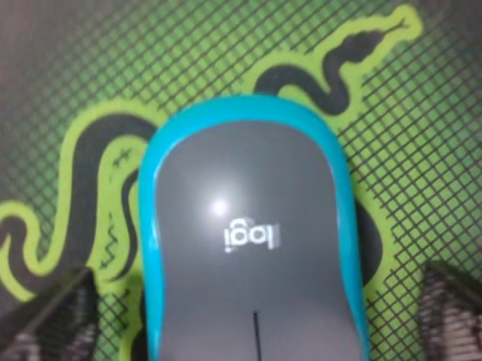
**pointing at the mouse at (252, 234): required horizontal and vertical move
[A] left: 0.2 centimeters, down: 2.2 centimeters [B] left: 0.2 centimeters, up: 2.2 centimeters**
B

